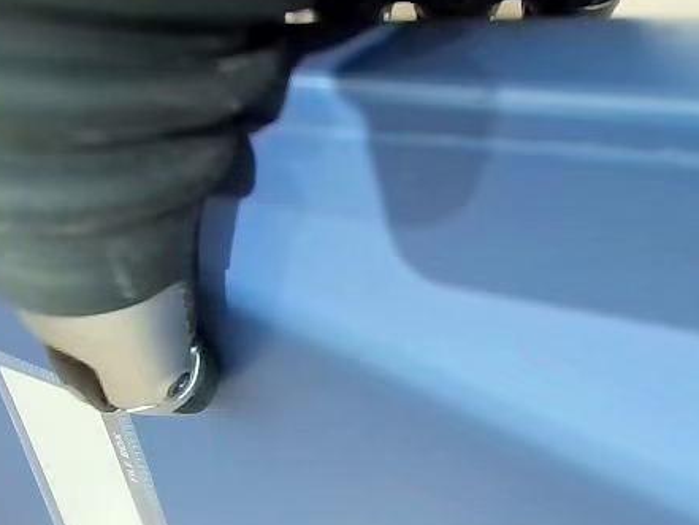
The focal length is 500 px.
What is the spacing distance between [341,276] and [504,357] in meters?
0.03

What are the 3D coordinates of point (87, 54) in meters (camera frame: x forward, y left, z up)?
(0.061, 0.032, 0.026)

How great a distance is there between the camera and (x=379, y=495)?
0.322ft

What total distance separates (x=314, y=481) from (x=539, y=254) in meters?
0.07

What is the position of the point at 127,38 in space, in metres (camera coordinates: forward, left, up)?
(0.060, 0.027, 0.027)

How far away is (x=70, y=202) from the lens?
0.239 feet

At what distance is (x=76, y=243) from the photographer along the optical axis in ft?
0.25

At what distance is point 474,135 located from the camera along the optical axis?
6.4cm

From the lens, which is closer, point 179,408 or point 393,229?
point 393,229

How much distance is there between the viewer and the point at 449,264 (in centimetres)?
7.1

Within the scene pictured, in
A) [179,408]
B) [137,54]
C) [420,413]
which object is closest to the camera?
[137,54]

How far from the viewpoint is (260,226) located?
0.08 metres

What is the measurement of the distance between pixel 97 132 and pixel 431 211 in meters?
0.04

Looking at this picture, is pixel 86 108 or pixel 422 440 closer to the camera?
pixel 86 108

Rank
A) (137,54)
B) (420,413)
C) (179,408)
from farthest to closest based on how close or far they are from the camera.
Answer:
(179,408) > (420,413) > (137,54)

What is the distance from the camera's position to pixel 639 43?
0.248ft

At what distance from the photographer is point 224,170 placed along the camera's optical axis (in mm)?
77

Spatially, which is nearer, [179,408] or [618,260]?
[618,260]

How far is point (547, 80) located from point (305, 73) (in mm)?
33

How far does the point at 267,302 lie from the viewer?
0.09 m

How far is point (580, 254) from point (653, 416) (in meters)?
0.03

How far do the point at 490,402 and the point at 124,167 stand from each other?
6.4cm

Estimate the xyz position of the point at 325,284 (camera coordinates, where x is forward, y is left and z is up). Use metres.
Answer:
(0.080, 0.004, -0.004)
